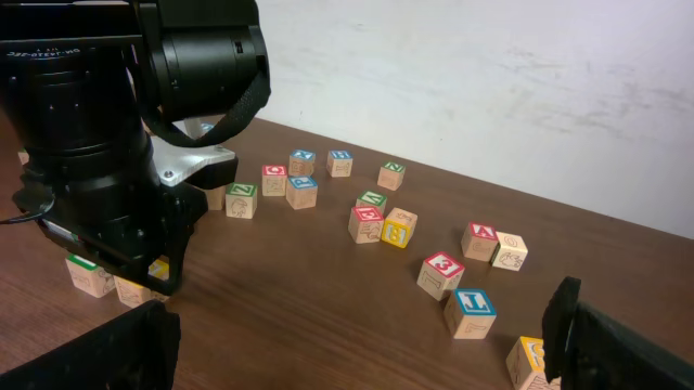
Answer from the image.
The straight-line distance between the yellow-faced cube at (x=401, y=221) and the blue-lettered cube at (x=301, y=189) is 13 centimeters.
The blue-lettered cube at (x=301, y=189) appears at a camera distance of 43 centimeters.
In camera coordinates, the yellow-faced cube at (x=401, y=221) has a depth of 40 centimeters.
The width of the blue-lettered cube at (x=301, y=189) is 4 centimeters.
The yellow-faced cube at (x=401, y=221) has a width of 3 centimeters.
